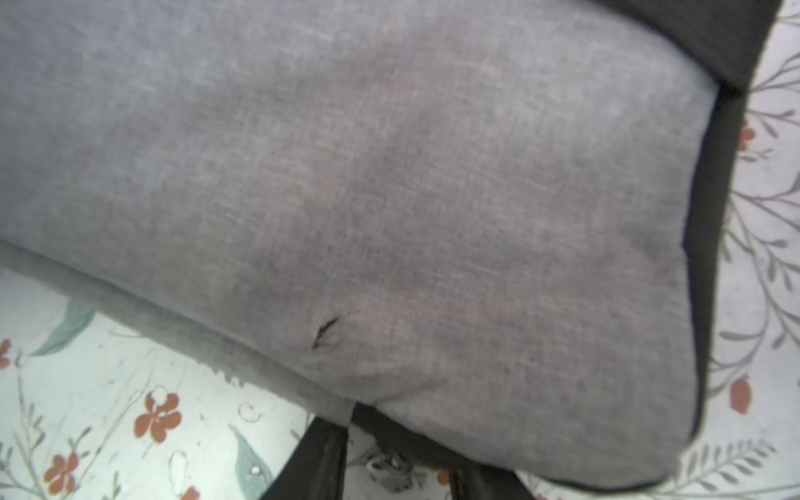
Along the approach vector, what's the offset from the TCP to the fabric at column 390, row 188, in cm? About 0.8 cm, forward only.
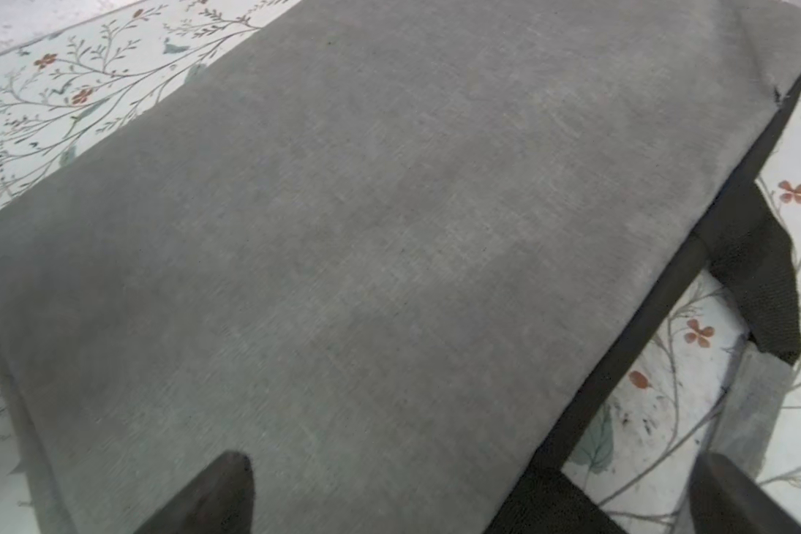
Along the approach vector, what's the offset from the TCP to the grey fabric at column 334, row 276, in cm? About 12.2 cm, forward only.
